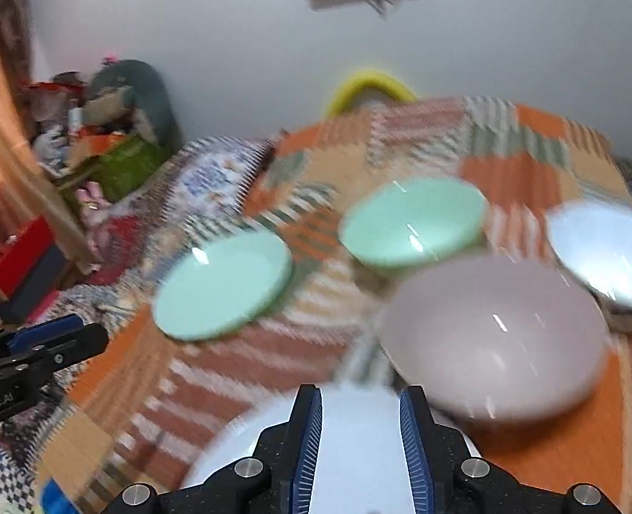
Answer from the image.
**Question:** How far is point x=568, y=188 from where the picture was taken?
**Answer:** 44.5 centimetres

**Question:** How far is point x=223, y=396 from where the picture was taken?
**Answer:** 30.7 centimetres

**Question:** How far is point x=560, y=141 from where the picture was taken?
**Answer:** 55.8 centimetres

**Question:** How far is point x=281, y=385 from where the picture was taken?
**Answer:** 29.7 centimetres

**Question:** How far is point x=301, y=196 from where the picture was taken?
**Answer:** 65.8 centimetres

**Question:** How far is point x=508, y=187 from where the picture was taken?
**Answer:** 44.0 centimetres

